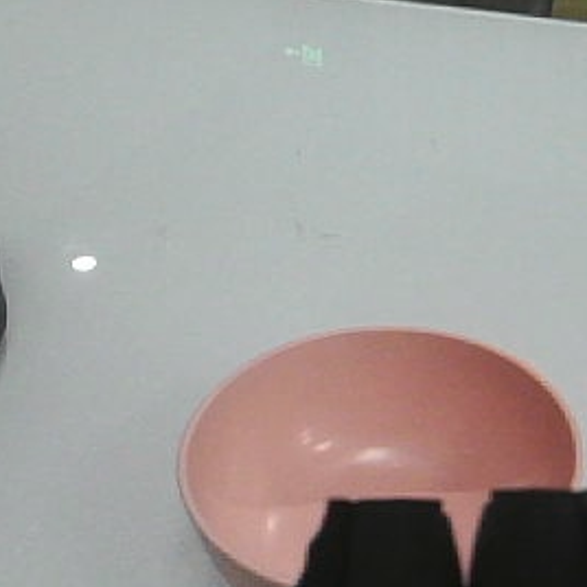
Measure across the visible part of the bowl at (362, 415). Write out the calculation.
Physical span ≈ 13.3 cm
Edge pixels: (182, 494), (568, 415)
Apparent span = √((568 - 182)² + (494 - 415)²) = 394 px
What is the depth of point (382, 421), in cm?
41.3
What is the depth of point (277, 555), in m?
0.376
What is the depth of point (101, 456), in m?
0.436
